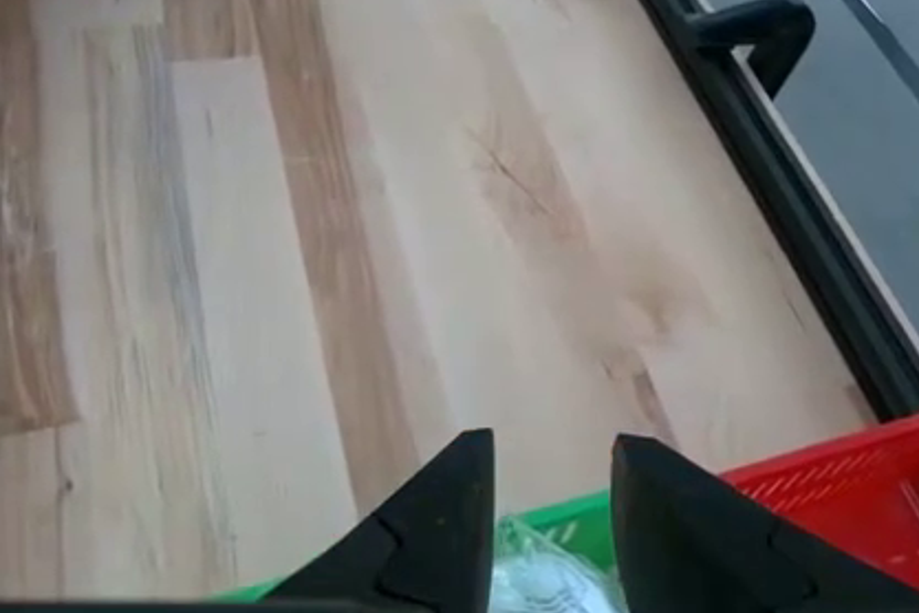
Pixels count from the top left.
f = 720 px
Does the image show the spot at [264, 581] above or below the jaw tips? The spot at [264, 581] appears below the jaw tips in the image.
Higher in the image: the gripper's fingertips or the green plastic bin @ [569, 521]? In the image, the gripper's fingertips appear higher than the green plastic bin @ [569, 521].
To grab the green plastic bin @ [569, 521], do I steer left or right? It's right for the green plastic bin.
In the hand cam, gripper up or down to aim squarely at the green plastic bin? Camera frame says down.
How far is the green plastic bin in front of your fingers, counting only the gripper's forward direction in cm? 8.7 cm or so.
